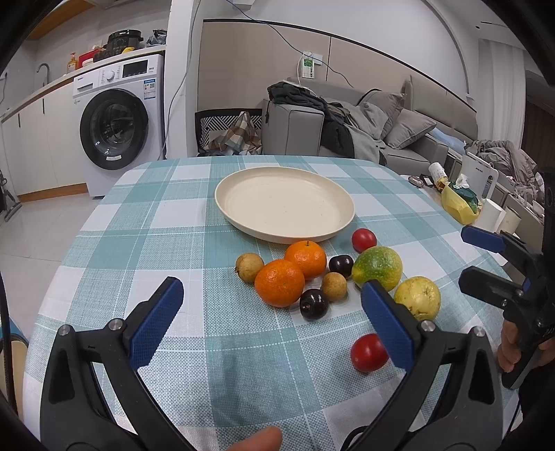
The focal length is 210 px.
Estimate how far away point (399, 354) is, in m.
0.059
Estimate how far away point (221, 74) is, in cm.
127.6
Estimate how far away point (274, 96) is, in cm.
103.1
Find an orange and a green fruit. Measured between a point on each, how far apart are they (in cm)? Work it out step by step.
Orange: at (280, 282), depth ~ 16.4 cm
Green fruit: at (380, 263), depth ~ 17.4 cm
Offset across the image ~ 9.3 cm
Depth offset = 17.4 - 16.4 = 1.0 cm
Straight-line distance = sqrt(offset across the image**2 + depth offset**2) = sqrt(9.3**2 + 1.0**2) = 9.4 cm
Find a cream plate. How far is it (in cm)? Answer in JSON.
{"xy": [286, 205], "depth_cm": 32.7}
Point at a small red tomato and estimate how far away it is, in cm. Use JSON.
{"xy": [368, 354], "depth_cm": 11.8}
